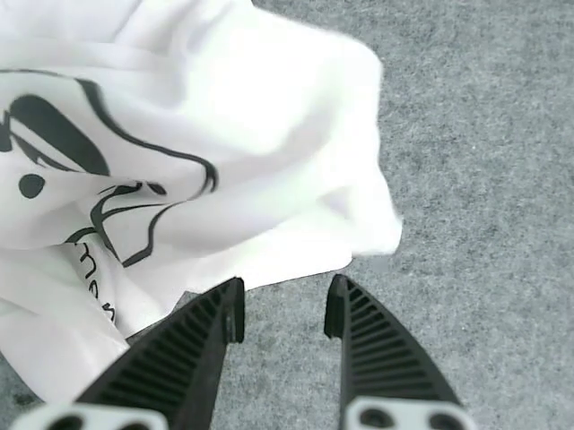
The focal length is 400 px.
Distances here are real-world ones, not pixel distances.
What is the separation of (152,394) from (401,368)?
0.051m

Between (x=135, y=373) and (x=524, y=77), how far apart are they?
21.0 centimetres

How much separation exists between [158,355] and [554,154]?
198 mm

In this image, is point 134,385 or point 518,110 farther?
point 518,110

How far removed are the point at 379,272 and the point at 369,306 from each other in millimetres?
90

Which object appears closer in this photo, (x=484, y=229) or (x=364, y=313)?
(x=364, y=313)

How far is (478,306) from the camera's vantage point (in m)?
0.194

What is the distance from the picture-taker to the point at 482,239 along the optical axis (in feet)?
0.642

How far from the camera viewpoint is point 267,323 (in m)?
0.199

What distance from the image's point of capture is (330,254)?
19.7 cm

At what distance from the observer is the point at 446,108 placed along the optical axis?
0.655 ft

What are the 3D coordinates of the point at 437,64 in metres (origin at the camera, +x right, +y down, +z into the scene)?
(0.071, -0.074, 0.201)

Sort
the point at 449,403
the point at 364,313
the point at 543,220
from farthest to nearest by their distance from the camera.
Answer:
the point at 543,220 → the point at 364,313 → the point at 449,403

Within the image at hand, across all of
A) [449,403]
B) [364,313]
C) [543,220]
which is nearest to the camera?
[449,403]

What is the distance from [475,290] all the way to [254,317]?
0.354 ft

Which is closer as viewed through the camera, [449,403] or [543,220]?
[449,403]

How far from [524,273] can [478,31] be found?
12.0 centimetres

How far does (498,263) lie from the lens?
0.638 ft

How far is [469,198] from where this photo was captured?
0.197 m

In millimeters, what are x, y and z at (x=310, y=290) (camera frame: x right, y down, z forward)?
(9, 37, 198)

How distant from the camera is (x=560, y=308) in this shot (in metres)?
0.193

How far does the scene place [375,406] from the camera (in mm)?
75

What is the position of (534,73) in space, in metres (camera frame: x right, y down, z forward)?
(0.118, -0.070, 0.198)
